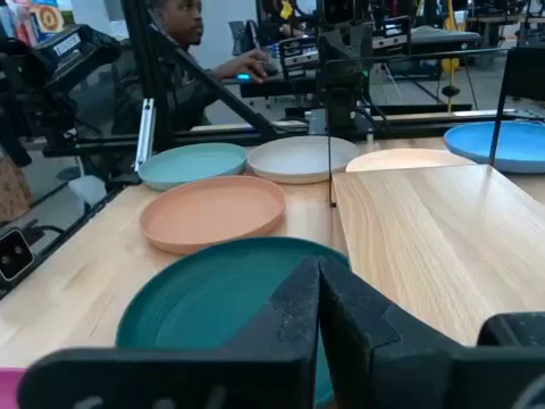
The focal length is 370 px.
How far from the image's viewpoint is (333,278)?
8.7 cm

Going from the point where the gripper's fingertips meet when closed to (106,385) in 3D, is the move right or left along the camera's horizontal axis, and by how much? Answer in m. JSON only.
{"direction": "left", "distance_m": 0.030}

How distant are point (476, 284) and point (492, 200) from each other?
14.8 centimetres

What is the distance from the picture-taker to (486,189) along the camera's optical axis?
393 millimetres

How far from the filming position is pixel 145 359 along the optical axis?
0.034 metres

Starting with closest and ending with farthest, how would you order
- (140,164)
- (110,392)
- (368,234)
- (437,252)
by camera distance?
(110,392)
(437,252)
(368,234)
(140,164)

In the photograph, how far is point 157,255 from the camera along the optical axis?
417 millimetres

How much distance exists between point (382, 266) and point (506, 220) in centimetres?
14.0

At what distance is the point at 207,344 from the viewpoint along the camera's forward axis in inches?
11.27

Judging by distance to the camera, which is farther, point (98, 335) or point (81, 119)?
point (81, 119)

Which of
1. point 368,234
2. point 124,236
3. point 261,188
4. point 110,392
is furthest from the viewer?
point 261,188

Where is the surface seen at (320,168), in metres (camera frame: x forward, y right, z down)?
(0.593, 0.078, -0.058)

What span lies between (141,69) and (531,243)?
0.677 m

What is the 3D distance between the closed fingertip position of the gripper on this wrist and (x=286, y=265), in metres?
0.249

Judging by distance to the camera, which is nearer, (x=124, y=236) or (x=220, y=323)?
(x=220, y=323)

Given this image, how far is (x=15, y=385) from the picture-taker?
0.841 ft

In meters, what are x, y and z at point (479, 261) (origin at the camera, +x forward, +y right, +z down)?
(0.283, 0.164, 0.045)

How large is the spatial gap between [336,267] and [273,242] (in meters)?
0.275

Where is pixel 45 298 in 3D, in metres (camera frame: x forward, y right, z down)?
(0.367, -0.222, 0.092)

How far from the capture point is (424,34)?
115.5cm

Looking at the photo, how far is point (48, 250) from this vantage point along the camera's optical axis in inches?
17.57

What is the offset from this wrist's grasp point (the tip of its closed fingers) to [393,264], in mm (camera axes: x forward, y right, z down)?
(184, 83, 29)

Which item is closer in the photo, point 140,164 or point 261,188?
point 261,188

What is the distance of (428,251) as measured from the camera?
0.303m

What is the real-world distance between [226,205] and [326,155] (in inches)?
8.76

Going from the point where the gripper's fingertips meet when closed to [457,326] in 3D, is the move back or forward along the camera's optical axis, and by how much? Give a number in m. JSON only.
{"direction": "forward", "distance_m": 0.120}

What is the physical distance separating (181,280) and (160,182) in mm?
264
